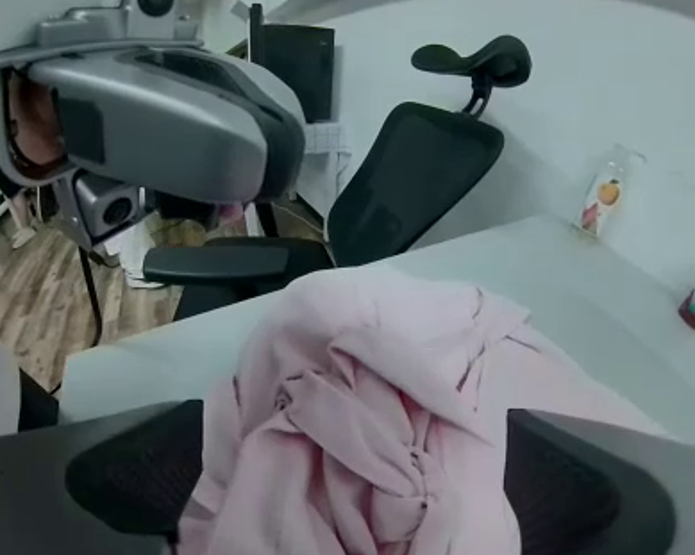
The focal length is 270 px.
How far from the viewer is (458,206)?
2.958 feet

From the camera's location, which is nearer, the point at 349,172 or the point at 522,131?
the point at 522,131

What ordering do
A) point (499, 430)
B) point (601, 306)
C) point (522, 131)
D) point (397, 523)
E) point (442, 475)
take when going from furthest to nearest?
1. point (522, 131)
2. point (601, 306)
3. point (499, 430)
4. point (442, 475)
5. point (397, 523)

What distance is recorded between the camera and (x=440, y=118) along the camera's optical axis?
0.61m

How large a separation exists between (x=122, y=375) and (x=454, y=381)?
1.050 ft

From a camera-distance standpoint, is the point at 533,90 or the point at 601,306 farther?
the point at 533,90

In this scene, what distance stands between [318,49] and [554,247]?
1.36 m

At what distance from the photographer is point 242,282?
15.93 inches

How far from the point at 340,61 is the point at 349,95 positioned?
0.22m

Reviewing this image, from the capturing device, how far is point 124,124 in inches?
2.61

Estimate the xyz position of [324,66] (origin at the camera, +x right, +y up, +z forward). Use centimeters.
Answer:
(-11.9, 107.1, 117.4)

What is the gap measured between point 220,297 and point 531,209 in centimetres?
88.8

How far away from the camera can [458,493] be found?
0.15 metres

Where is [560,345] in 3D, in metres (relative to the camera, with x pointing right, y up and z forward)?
(0.274, -0.086, 0.289)

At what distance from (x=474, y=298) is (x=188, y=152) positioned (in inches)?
11.87

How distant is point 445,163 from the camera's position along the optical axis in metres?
0.55

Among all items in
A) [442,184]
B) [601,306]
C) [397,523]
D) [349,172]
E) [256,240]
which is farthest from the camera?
[349,172]

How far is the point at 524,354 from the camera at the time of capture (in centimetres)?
24.7

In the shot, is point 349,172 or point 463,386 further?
point 349,172

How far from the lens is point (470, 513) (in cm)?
13.6

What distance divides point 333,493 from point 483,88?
79.3 cm

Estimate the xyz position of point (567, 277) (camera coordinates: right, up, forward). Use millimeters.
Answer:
(387, 2, 398)

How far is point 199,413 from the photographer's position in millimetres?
65
